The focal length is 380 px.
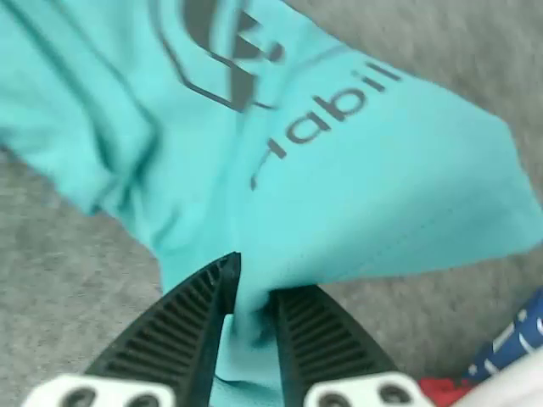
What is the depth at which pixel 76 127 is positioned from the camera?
205mm

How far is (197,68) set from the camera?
20.6 centimetres

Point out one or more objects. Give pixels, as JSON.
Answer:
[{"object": "teal T-shirt", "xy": [382, 170]}]

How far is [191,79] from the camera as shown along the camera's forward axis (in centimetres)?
20.7

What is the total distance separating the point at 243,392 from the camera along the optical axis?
153 millimetres

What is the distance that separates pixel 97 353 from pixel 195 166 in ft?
0.429

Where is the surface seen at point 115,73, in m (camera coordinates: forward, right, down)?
(0.206, -0.088, -0.070)

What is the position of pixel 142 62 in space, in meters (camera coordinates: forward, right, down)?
(0.206, -0.073, -0.076)

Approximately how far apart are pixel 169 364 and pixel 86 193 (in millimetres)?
153

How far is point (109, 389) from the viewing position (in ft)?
0.234

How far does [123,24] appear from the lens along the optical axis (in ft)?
0.665

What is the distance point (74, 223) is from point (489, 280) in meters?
0.252

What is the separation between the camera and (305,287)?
0.114 metres

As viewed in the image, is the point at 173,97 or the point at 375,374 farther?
the point at 173,97

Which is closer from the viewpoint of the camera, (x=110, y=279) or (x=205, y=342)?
(x=205, y=342)

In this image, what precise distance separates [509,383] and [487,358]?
0.031 metres

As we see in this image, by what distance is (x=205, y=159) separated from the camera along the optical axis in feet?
0.689

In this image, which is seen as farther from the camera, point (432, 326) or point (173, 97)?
point (432, 326)
